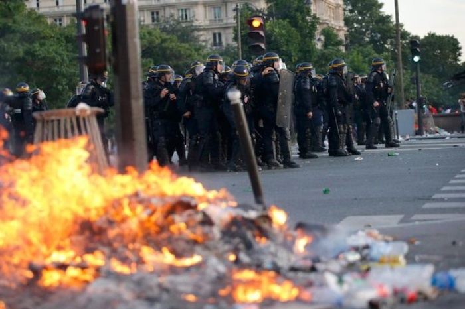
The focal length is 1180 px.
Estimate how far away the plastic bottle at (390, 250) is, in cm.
868.0
